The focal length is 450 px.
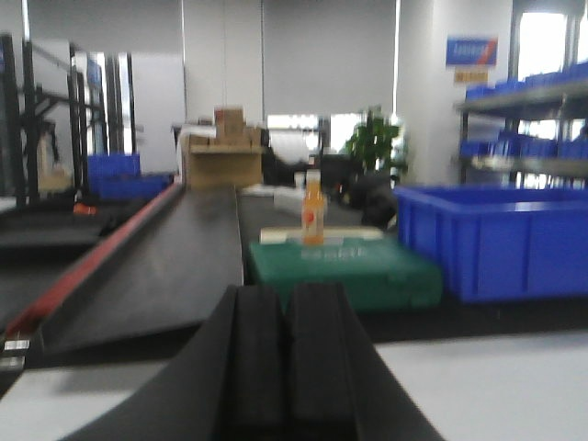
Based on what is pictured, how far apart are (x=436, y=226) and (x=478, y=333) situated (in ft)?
0.706

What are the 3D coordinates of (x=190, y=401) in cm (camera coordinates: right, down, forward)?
(-1.5, 3.3, 7.5)

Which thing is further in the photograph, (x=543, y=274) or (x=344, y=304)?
(x=543, y=274)

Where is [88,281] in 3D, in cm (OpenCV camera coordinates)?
(-37.8, 15.8, 88.5)

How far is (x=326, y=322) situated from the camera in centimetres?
10.0

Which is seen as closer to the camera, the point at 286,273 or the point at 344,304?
the point at 344,304

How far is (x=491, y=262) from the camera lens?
0.843m

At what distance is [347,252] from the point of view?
3.041ft

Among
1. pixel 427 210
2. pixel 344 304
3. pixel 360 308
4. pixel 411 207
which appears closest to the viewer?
pixel 344 304

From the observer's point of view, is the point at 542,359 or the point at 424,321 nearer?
the point at 542,359

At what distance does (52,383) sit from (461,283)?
699 mm

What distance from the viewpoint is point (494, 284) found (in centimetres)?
85.0

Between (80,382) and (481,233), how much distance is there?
27.84 inches

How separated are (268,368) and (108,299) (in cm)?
83.5

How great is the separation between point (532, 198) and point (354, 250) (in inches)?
21.84

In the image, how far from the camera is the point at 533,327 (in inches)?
32.18

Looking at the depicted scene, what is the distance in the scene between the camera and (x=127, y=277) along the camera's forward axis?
974mm

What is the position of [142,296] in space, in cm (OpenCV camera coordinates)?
(-26.0, 17.7, 83.9)

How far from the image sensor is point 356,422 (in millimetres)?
72

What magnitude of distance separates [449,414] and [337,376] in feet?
1.900

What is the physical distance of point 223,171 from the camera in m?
2.751

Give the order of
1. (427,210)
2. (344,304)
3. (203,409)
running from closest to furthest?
(203,409) < (344,304) < (427,210)

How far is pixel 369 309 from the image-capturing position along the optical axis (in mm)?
811
